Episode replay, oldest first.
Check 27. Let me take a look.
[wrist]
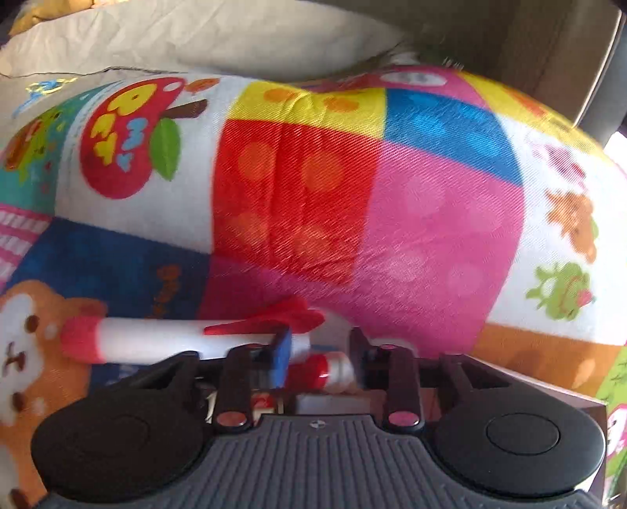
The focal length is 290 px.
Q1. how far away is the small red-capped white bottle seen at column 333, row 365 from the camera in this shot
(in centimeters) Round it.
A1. I'd estimate 15 centimetres.

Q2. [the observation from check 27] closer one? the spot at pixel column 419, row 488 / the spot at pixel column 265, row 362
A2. The spot at pixel column 419, row 488, it seems.

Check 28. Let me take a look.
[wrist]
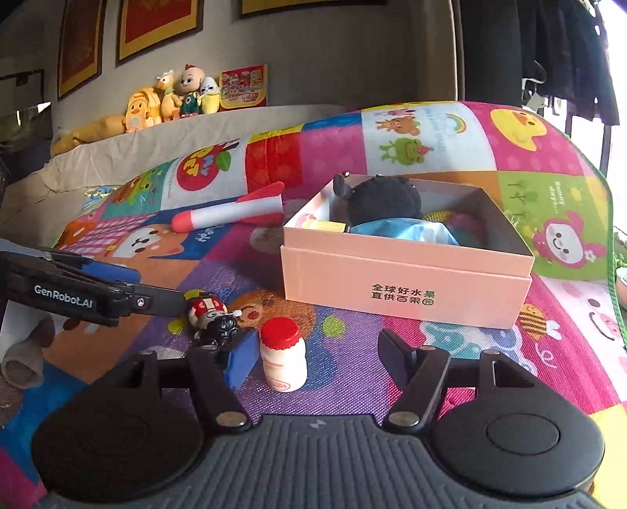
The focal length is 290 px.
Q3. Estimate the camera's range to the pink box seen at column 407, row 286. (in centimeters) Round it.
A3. Close to 21 centimetres.

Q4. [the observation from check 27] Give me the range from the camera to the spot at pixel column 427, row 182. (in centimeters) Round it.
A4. Close to 15 centimetres.

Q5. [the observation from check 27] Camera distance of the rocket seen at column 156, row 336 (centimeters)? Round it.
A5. Close to 14 centimetres.

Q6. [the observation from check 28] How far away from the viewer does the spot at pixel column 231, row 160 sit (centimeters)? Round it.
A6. About 47 centimetres.

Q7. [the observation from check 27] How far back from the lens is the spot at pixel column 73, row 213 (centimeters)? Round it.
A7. Its depth is about 20 centimetres.

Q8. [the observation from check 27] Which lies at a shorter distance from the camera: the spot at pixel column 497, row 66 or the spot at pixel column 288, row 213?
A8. The spot at pixel column 288, row 213 is nearer the lens.

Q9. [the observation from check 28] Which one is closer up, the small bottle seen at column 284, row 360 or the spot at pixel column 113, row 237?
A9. The small bottle seen at column 284, row 360 is closer to the camera.

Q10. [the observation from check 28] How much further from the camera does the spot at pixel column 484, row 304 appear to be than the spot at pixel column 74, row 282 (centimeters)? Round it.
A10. Estimated 9 centimetres.

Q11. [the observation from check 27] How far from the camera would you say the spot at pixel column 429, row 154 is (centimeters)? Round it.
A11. I'd say 15 centimetres.

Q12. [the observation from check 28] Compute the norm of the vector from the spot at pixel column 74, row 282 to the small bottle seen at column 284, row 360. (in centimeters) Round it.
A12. They're about 12 centimetres apart.

